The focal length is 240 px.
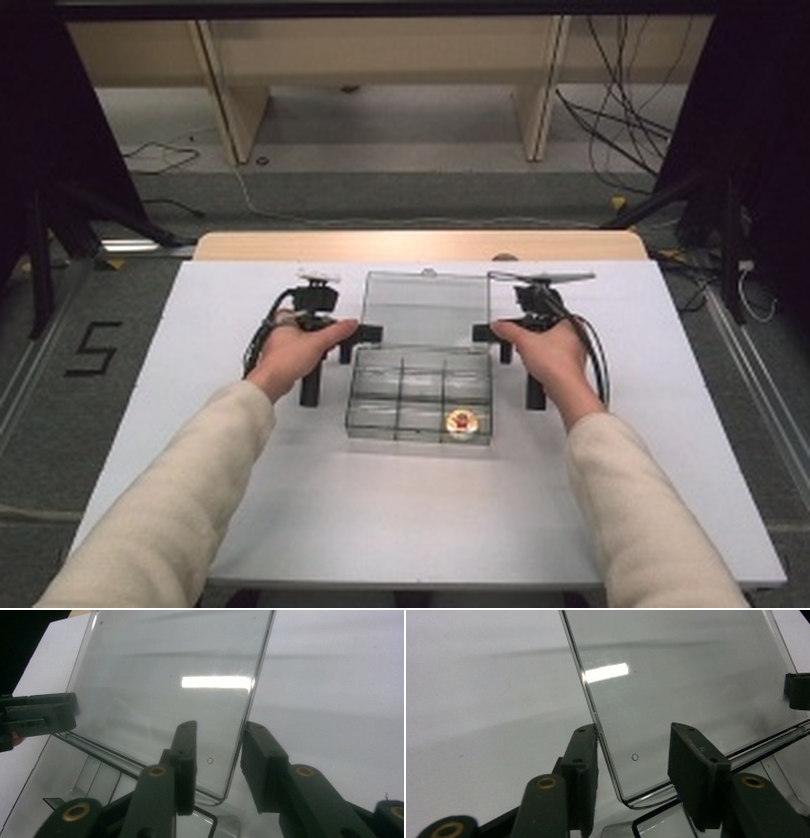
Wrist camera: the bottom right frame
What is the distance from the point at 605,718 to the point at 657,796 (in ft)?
0.197

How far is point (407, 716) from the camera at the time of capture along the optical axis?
0.381 feet

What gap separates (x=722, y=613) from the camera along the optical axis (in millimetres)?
287

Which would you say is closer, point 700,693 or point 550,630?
point 550,630

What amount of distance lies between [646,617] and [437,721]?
0.186 meters

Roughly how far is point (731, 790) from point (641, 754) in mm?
97

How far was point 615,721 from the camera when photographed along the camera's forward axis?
0.163 metres

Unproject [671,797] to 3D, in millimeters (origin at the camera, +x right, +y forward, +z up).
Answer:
(40, 151, -47)

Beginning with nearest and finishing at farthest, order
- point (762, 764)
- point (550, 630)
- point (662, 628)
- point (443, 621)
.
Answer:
point (443, 621)
point (550, 630)
point (762, 764)
point (662, 628)

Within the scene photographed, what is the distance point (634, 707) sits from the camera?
0.176 meters

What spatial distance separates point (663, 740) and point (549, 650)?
0.338 feet

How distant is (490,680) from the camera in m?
0.140

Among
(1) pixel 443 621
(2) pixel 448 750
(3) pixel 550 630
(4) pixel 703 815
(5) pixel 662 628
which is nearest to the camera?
(4) pixel 703 815

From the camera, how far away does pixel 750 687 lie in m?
0.250

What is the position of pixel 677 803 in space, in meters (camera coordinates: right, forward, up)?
(0.044, 0.149, -0.050)

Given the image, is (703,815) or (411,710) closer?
(703,815)

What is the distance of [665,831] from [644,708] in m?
0.086

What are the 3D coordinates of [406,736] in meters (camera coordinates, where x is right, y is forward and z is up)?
(-0.093, 0.113, -0.006)

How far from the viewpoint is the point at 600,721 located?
0.517ft

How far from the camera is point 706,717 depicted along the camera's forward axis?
7.98 inches

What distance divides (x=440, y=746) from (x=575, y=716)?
7.1cm

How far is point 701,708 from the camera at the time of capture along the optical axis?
20.5 centimetres

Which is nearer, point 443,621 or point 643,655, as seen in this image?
point 443,621
